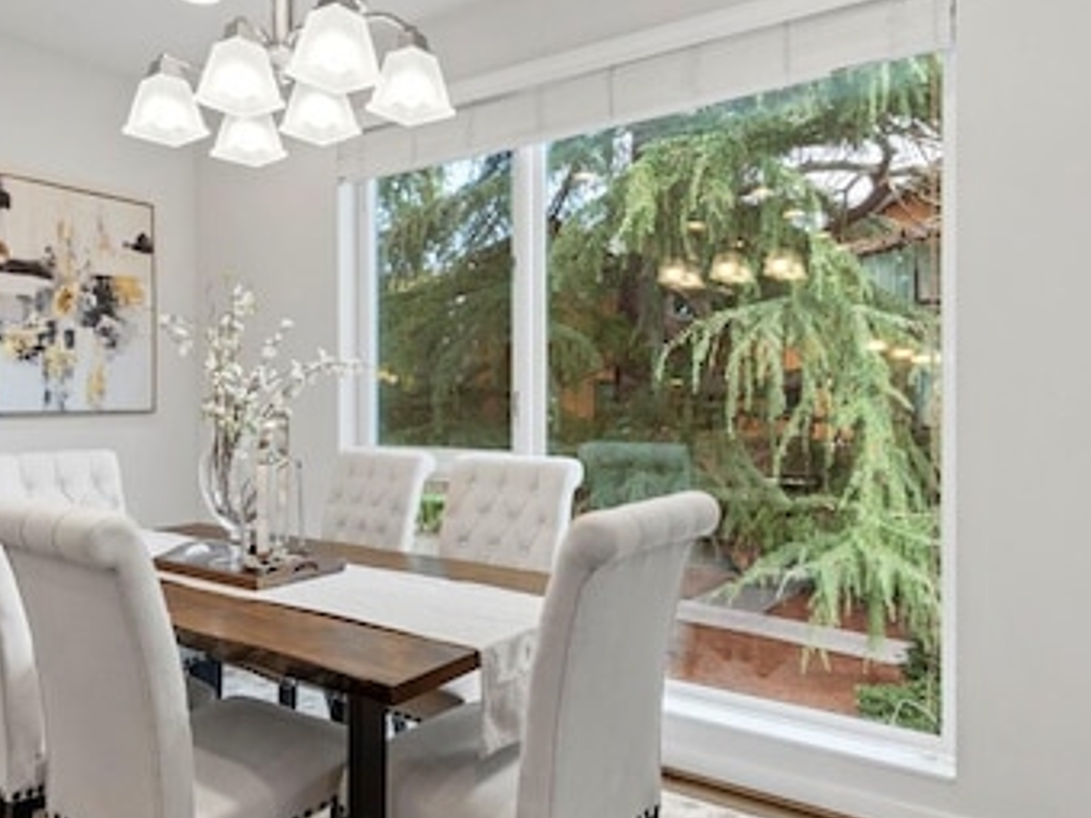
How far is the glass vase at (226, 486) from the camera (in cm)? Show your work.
Edges: (206, 417), (244, 555)
Physical size ≈ 38.0 cm
Size in the image = √((244 - 206)² + (555 - 417)²) = 143 px
Focal length ≈ 890 px
Depth = focal length × physical size / size in the image = 890 × 38.0 / 143 = 236.5 cm
